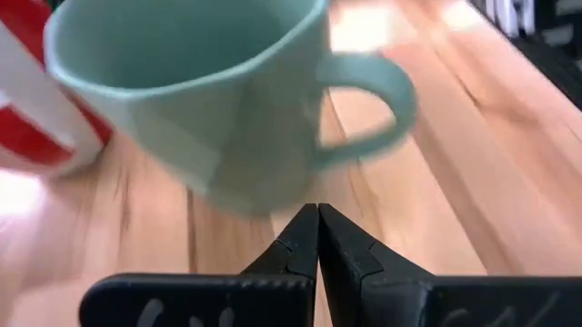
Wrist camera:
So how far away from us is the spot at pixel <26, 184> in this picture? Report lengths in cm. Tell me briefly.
18.7 centimeters.
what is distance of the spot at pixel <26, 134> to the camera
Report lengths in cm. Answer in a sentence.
I'd say 11.4 centimeters.
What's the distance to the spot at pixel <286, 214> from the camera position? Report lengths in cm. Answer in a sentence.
The camera is 15.5 centimeters from the spot at pixel <286, 214>.
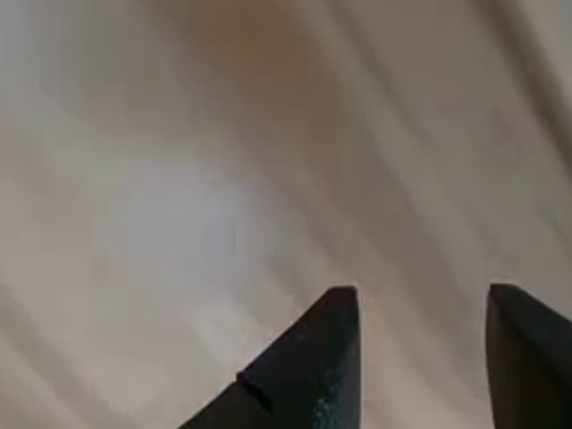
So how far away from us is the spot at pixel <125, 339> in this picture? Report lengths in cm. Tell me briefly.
22.6 centimeters.
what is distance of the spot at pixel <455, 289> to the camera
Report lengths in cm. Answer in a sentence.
I'd say 23.7 centimeters.
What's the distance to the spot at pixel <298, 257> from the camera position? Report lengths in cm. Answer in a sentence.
The camera is 22.6 centimeters from the spot at pixel <298, 257>.
